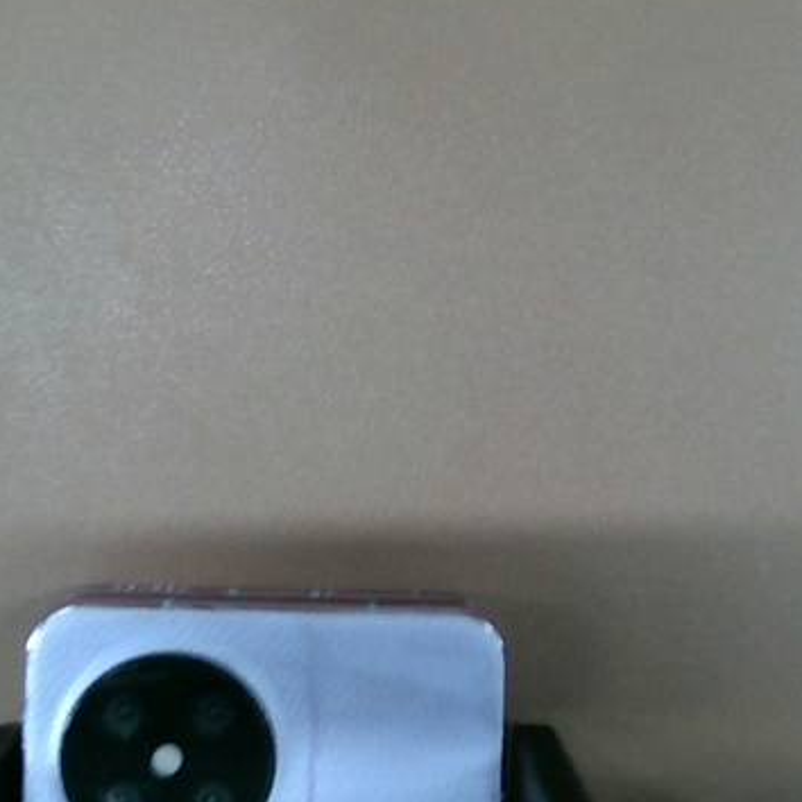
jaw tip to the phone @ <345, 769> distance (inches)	1.5
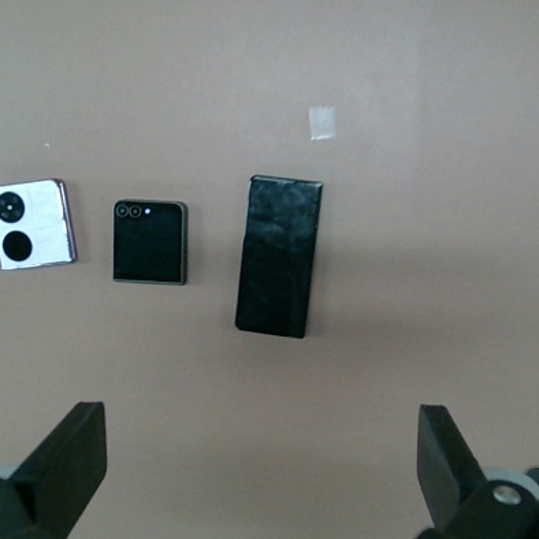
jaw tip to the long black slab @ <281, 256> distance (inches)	14.2
